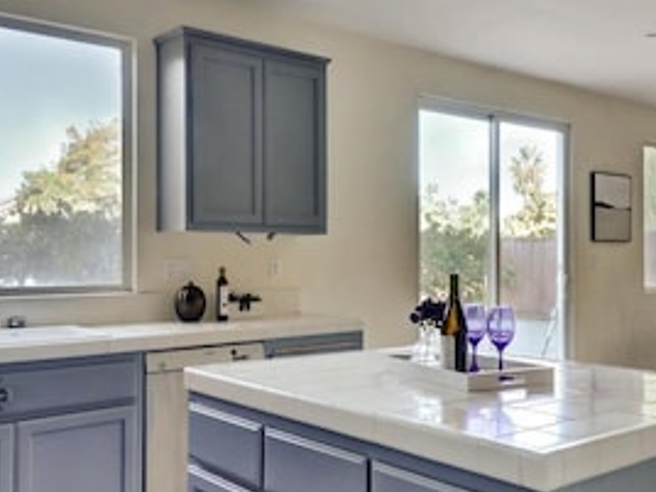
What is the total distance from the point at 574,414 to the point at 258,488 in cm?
84

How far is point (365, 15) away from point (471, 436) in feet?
11.3

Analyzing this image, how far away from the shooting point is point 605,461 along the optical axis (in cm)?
130

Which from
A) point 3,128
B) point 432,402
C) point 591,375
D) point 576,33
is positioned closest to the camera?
point 432,402

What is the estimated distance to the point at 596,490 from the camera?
132 centimetres

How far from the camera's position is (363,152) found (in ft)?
15.6

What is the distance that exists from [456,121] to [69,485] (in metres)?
3.54

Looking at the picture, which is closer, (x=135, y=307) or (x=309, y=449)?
(x=309, y=449)

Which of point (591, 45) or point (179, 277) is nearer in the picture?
point (179, 277)

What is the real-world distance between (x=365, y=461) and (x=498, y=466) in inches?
15.1

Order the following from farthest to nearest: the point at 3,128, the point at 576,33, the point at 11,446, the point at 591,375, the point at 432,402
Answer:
the point at 576,33
the point at 3,128
the point at 11,446
the point at 591,375
the point at 432,402

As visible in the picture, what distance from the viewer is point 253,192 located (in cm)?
391

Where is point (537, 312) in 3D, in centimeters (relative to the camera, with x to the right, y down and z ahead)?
(166, 52, 586)

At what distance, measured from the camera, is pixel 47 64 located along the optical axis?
12.3 feet

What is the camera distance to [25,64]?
12.1ft

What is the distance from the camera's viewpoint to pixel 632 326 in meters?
6.57

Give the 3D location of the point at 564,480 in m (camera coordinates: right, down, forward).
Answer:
(0.40, 0.39, 1.23)

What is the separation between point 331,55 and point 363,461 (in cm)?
344

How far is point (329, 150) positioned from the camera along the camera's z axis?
4596mm

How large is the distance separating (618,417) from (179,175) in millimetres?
2674

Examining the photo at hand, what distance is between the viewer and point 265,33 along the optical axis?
4.40 meters

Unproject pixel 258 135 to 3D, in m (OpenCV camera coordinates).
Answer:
(-0.33, -0.55, 3.92)

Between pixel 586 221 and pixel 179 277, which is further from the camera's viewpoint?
pixel 586 221
